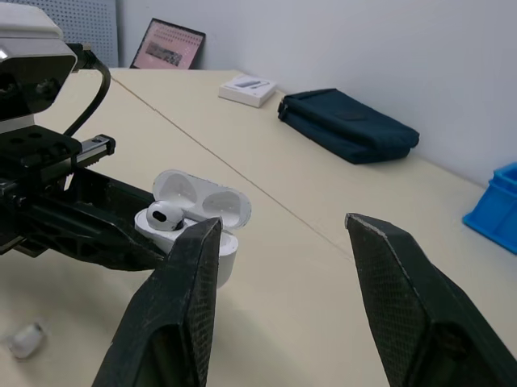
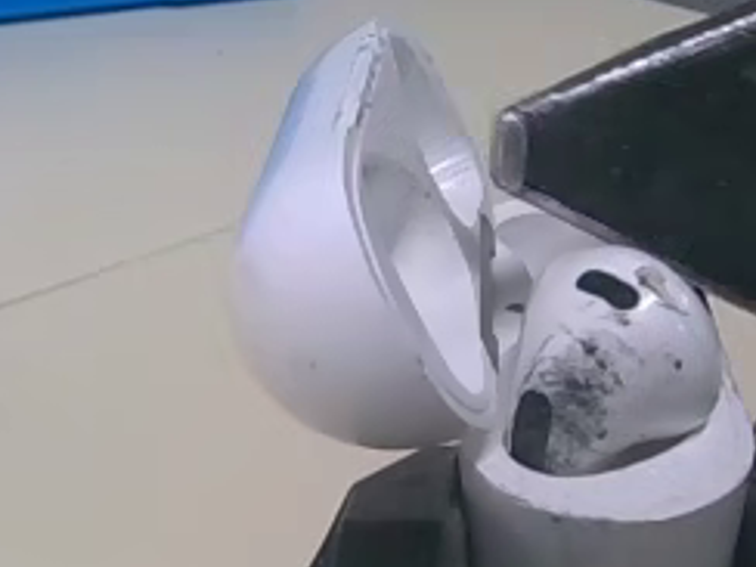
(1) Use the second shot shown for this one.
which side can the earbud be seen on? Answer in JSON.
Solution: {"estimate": "right"}
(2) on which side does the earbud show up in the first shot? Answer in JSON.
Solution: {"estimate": "left"}
